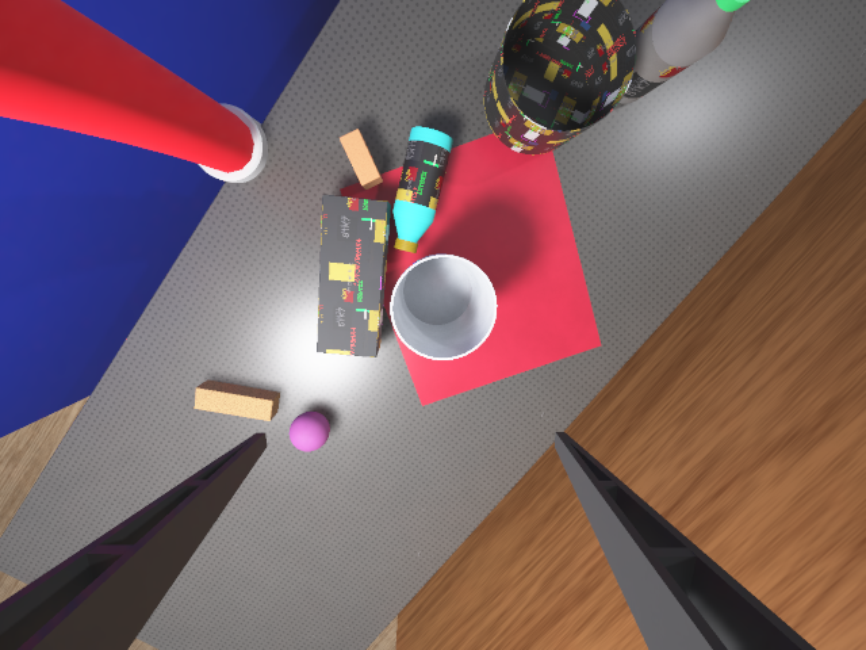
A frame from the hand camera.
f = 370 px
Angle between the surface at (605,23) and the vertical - 0 deg
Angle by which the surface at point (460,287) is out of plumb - 90 deg
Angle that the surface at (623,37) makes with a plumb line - 0 deg
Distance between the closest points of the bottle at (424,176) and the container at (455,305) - 0.9 centimetres
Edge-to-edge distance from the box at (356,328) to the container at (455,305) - 2.1 centimetres
